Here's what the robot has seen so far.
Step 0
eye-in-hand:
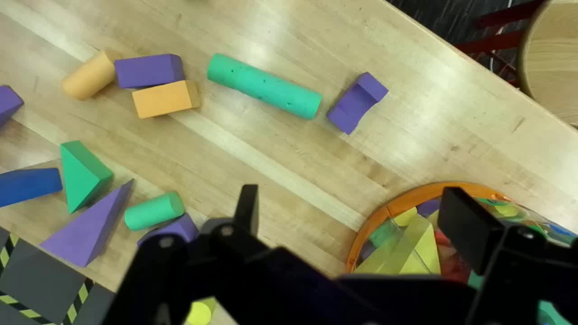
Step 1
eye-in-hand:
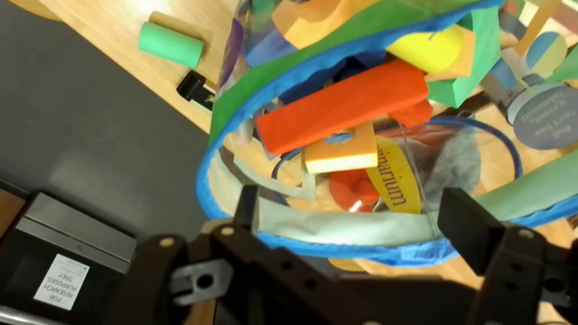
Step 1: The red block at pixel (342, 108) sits 29.6 centimeters from the camera.
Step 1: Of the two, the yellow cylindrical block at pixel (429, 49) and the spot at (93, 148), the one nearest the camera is the yellow cylindrical block at pixel (429, 49).
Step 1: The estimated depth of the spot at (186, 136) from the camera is 179.3 centimeters.
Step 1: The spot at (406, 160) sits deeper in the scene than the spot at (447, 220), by 26.5 centimeters.
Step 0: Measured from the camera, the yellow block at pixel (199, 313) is 44.7 centimeters away.
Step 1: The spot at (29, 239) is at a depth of 185.4 centimeters.
